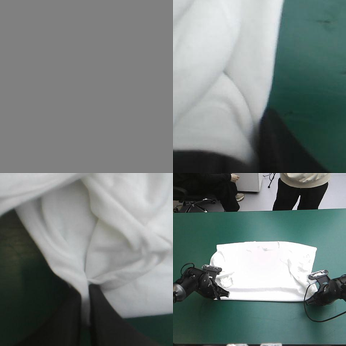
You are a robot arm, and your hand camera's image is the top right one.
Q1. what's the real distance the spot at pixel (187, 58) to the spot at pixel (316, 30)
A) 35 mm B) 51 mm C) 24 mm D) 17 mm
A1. B

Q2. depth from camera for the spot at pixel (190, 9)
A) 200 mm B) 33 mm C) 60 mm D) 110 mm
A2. D

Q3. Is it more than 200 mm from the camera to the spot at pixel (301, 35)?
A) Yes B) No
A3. B

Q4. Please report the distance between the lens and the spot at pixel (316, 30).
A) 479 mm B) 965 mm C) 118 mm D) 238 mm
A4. C

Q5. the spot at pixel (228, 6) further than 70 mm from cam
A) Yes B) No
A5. A

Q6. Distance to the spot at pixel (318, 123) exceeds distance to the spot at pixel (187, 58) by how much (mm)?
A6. 20 mm

